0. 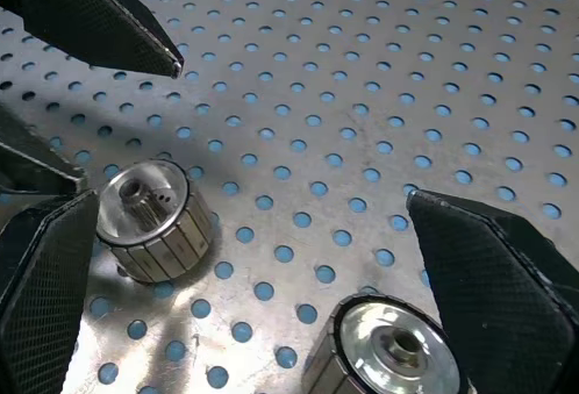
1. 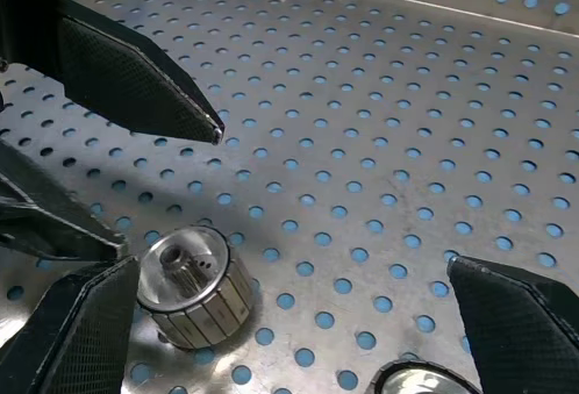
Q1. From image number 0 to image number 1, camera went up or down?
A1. Up.

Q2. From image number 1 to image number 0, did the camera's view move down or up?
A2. Down.

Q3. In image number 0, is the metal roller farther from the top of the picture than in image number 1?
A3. No.

